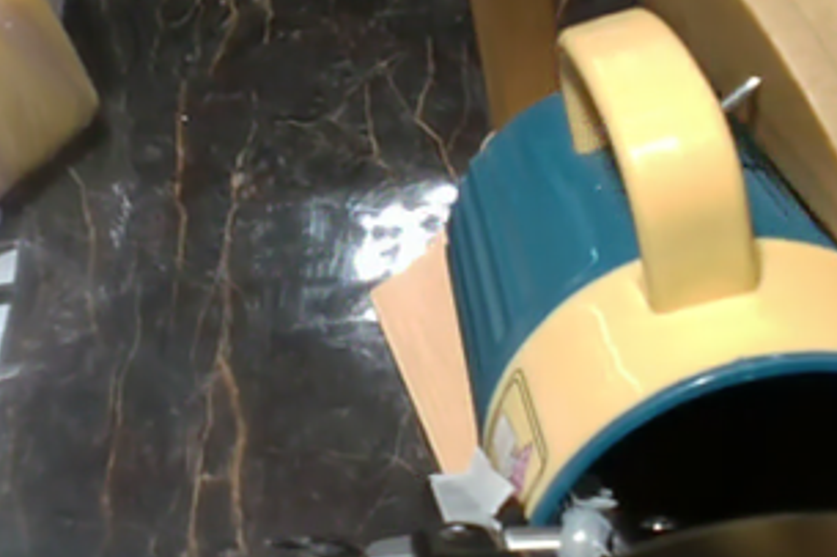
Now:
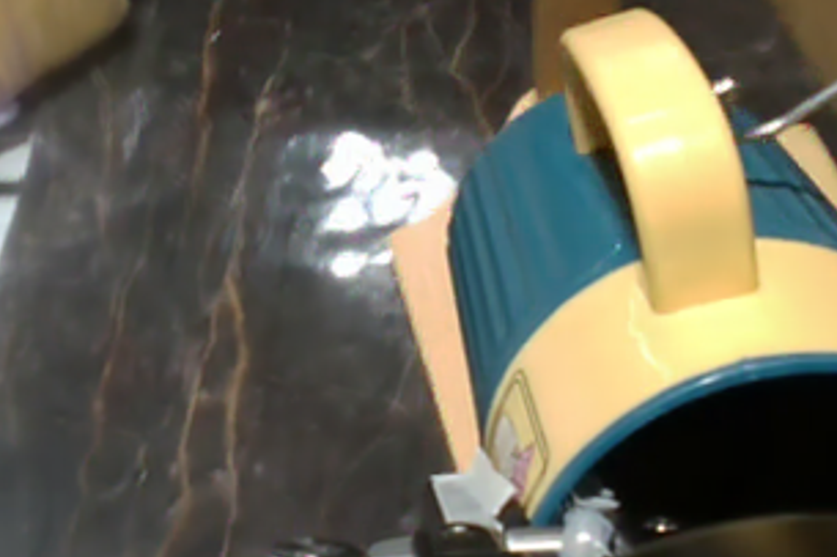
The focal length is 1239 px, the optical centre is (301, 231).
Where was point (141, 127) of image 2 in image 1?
[123, 216]
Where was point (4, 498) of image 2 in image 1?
out of view
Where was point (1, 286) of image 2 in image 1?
[0, 393]
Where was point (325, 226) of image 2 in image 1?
[310, 291]
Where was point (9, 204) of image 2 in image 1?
[2, 310]
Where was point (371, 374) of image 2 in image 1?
[368, 434]
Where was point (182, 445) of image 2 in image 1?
[191, 530]
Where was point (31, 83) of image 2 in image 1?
[10, 188]
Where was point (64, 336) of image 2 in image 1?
[67, 432]
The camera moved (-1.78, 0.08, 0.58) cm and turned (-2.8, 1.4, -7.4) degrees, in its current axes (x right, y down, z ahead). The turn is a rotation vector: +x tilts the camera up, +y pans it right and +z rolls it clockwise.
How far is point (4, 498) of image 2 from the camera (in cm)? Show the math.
Same point in image 1: out of view, so can't triangulate
Depth ≈ 40.1 cm
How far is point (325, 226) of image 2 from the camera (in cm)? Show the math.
Same point in image 1: (310, 291)
Lens distortion: small
With the camera's turn undone = (310, 291) rotated by (2.8, -1.4, 7.4) degrees = (276, 229)
Parallax in x = 276 − 325 = -49 px
Pixels from centre = 276 − 301 = -25 px
Depth = (focal length × move right − pixels from centre × move ahead) ÷ parallax = (1239 × (-1.78) − (-25) × 0.58) ÷ (-49) = (-2205.42 − (-14.5)) ÷ (-49) = -2190.92 ÷ (-49) = 44.7 cm
